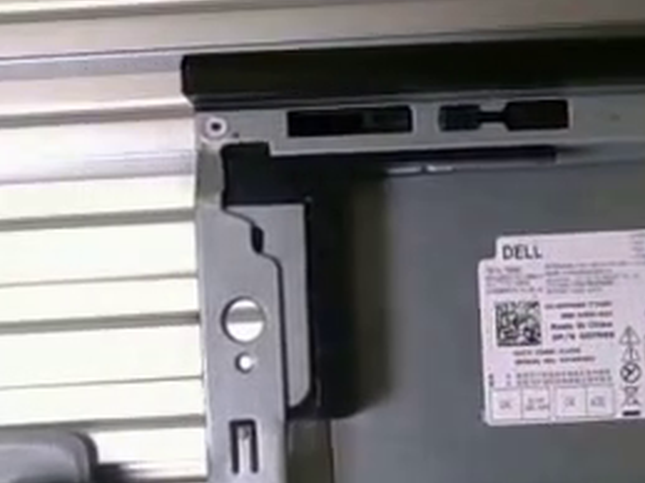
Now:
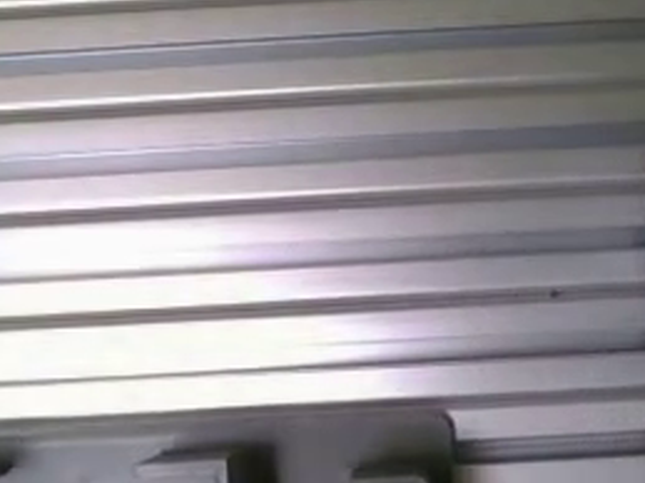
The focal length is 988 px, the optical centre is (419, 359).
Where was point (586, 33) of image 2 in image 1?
hidden
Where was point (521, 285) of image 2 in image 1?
[158, 308]
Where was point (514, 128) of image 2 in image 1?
[149, 152]
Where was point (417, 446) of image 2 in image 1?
[45, 470]
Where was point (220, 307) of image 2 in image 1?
out of view
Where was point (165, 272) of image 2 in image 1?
out of view
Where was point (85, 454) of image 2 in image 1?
out of view
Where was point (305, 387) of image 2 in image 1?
out of view
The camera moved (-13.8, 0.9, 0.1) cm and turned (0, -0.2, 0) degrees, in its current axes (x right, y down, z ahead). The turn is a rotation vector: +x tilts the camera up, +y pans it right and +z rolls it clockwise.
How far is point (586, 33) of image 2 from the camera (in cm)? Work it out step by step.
In image 1: hidden, so can't triangulate
Estimated depth ≈ 37.5 cm
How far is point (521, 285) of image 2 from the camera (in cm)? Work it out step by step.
In image 1: (158, 308)
Lens distortion: small
With the camera's turn undone = (158, 308) rotated by (0, 0.2, 0) degrees = (162, 308)
Shift in x = 162 - 521 = -359 px
Pixels from centre = 162 - 419 = -257 px
Depth = (focal length * move right - pixels from centre * move ahead) / shift = (988 * (-13.8) - (-257) * 0.1) / (-359) = (-13634.4 - (-25.7)) / (-359) = -13608.7 / (-359) = 37.9 cm
